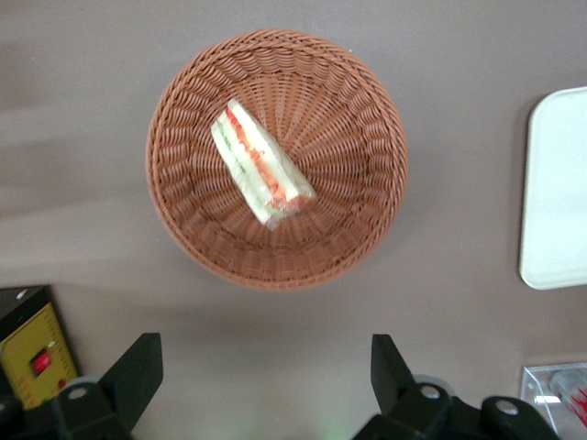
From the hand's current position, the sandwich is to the left.
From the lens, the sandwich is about 35.0 cm away.
